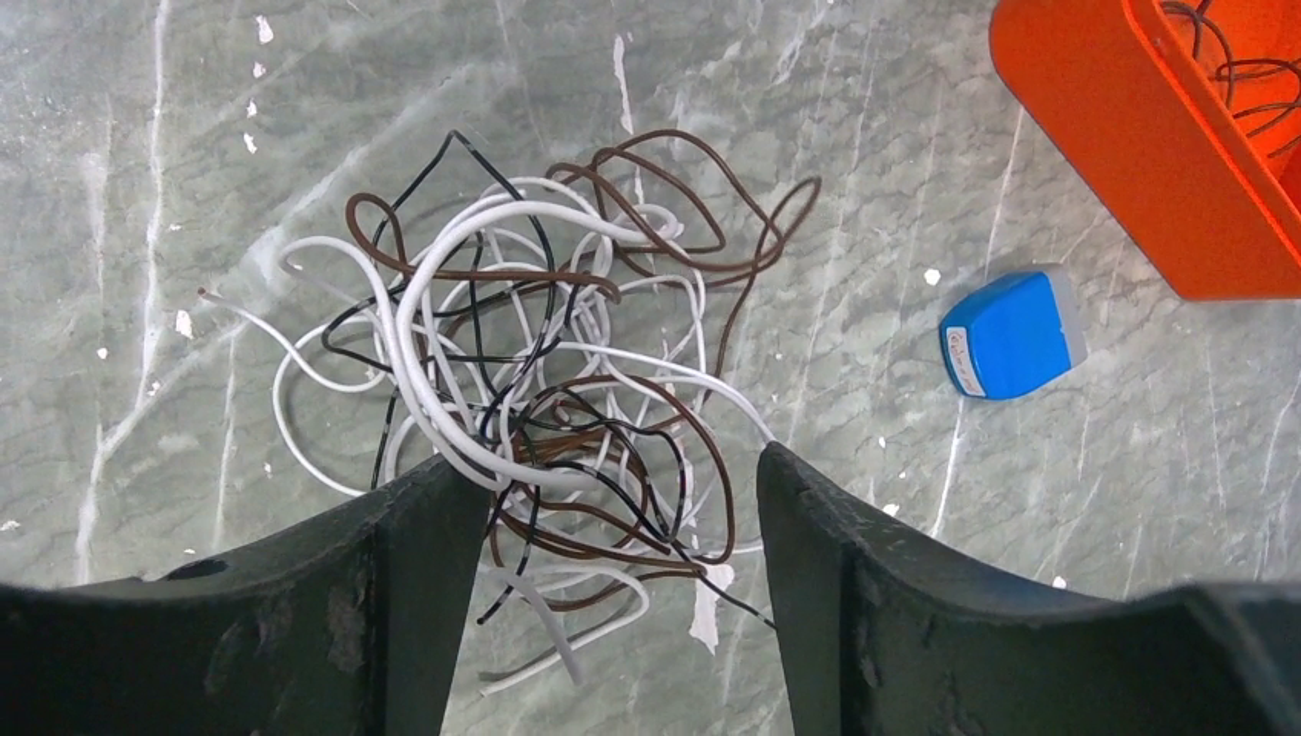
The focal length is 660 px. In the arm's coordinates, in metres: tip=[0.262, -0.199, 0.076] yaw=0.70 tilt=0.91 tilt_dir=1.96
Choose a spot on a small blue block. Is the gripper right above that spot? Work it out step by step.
Small blue block: pixel (1010, 330)
Going straight down, the gripper lands at: (553, 418)
Error right in the picture ~ 0.171 m
Error up in the picture ~ 0.031 m
Picture right, in the arm's axes = (cos(yaw), sin(yaw)) = (cos(0.70), sin(0.70)) = (0.765, 0.644)
Picture up, in the arm's axes = (-sin(yaw), cos(yaw)) = (-0.644, 0.765)
Move = error right * picture right + error up * picture up = 0.171 * (0.765, 0.644) + 0.031 * (-0.644, 0.765) = (0.111, 0.134) m
Goal = tip + move = (0.262, -0.199) + (0.111, 0.134) = (0.373, -0.065) m
Distance to move = sqrt(0.111**2 + 0.134**2) = 0.174 m
Lined up (within 0.02 m)? 0.174 >= 0.02, so no
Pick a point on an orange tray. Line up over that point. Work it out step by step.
Orange tray: pixel (1096, 65)
Going straight down, the gripper lands at: (553, 418)
Error right in the picture ~ 0.188 m
Error up in the picture ~ 0.127 m
Picture right, in the arm's axes = (cos(yaw), sin(yaw)) = (cos(0.70), sin(0.70)) = (0.765, 0.644)
Picture up, in the arm's axes = (-sin(yaw), cos(yaw)) = (-0.644, 0.765)
Move = error right * picture right + error up * picture up = 0.188 * (0.765, 0.644) + 0.127 * (-0.644, 0.765) = (0.062, 0.218) m
Goal = tip + move = (0.262, -0.199) + (0.062, 0.218) = (0.324, 0.019) m
Distance to move = sqrt(0.062**2 + 0.218**2) = 0.227 m
Lined up to begin with (within 0.02 m)? 0.227 >= 0.02, so no
